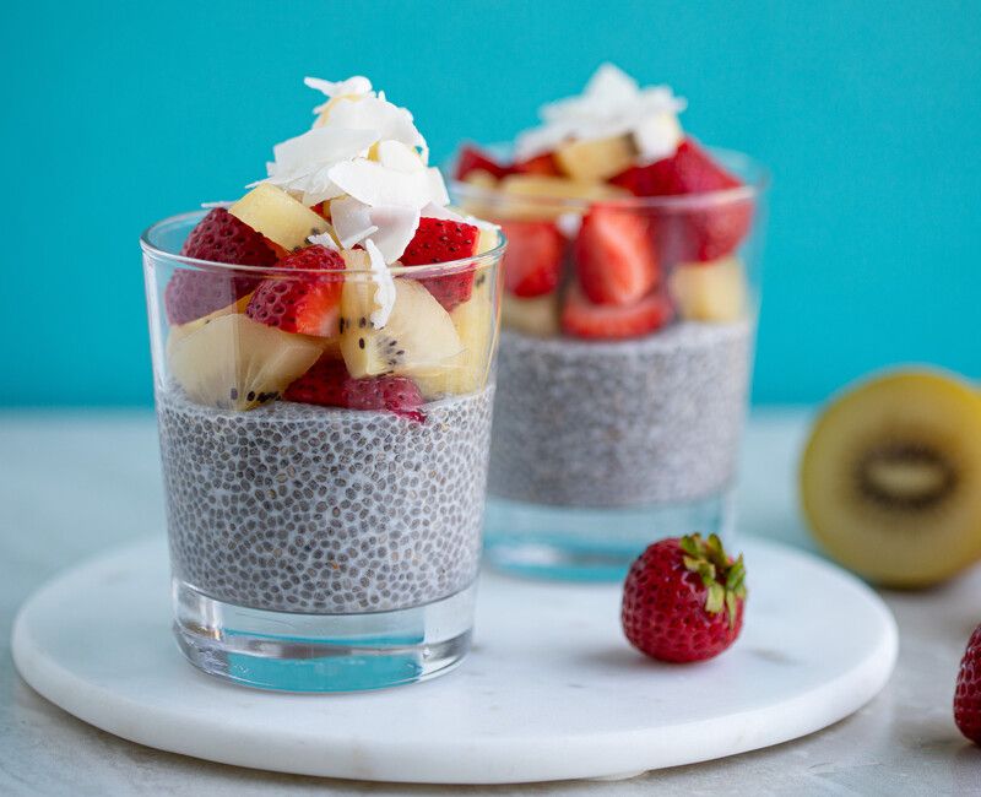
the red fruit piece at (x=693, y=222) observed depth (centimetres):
67.3
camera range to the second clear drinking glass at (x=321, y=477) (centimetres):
56.3
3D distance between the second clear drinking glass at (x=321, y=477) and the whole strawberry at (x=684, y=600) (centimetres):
10.4
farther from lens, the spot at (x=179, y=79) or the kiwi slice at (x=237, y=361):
spot at (x=179, y=79)
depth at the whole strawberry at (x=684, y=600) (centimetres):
59.8
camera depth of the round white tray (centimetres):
58.0
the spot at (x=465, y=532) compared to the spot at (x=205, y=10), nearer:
spot at (x=465, y=532)
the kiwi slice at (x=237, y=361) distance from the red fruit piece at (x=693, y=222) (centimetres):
17.5
